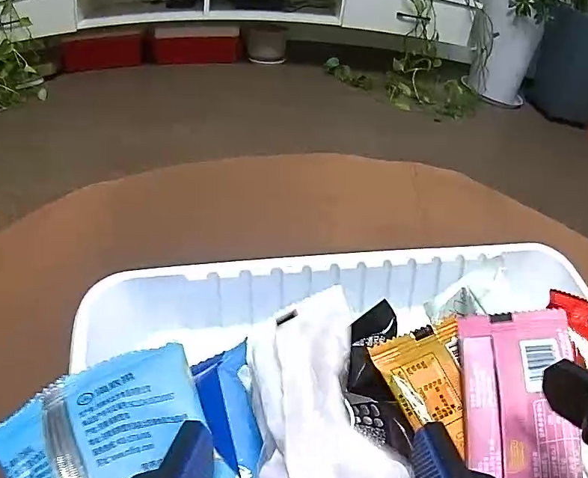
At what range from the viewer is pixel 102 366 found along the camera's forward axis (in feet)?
0.468

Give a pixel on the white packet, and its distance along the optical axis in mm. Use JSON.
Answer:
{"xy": [319, 428], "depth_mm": 135}

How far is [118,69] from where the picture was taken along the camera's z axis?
6.074ft

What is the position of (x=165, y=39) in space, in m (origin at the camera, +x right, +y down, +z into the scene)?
(-0.551, -0.876, 1.824)

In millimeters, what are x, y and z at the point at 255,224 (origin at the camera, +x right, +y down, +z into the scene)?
(-23, -9, 280)

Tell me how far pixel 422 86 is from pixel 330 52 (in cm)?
46.7

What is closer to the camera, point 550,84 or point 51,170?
point 51,170

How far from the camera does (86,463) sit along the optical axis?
0.382 ft

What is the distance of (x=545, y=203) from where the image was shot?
145.8cm

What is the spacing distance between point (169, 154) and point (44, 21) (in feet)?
3.067

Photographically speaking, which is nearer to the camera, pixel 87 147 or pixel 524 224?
pixel 524 224

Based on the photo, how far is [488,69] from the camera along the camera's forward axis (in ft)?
6.970

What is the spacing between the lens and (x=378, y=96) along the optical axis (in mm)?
1842

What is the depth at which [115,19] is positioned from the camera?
167.0 centimetres

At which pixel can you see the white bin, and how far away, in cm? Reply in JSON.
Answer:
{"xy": [297, 278], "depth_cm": 22.3}

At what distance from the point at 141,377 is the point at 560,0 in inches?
111.58

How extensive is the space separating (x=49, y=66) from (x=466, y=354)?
206.9 centimetres

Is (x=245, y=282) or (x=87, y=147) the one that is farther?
(x=87, y=147)

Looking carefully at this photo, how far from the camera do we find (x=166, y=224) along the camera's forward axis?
275 millimetres
